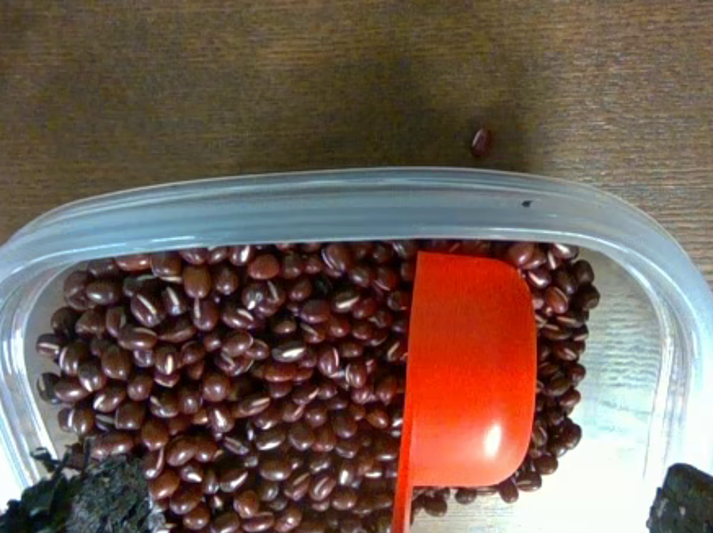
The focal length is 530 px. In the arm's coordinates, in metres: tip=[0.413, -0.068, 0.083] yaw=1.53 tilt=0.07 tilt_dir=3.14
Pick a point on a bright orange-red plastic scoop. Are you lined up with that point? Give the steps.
Bright orange-red plastic scoop: pixel (472, 323)
Where the gripper would land: (408, 429)
Gap right in the picture ≈ 0.014 m
Gap up in the picture ≈ 0.020 m
Picture right, in the arm's axes = (cos(yaw), sin(yaw)) = (cos(1.53), sin(1.53)) = (0.041, 0.999)
Picture up, in the arm's axes = (-sin(yaw), cos(yaw)) = (-0.999, 0.041)
Move = gap right · picture right + gap up · picture up = 0.014 · (0.041, 0.999) + 0.020 · (-0.999, 0.041) = (-0.019, 0.015) m
Goal = tip + move = (0.413, -0.068) + (-0.019, 0.015) = (0.394, -0.053) m
Distance to move = √((-0.019)² + 0.015²) = 0.024 m
Lined up (within 0.02 m)? 0.024 ≥ 0.02, so no
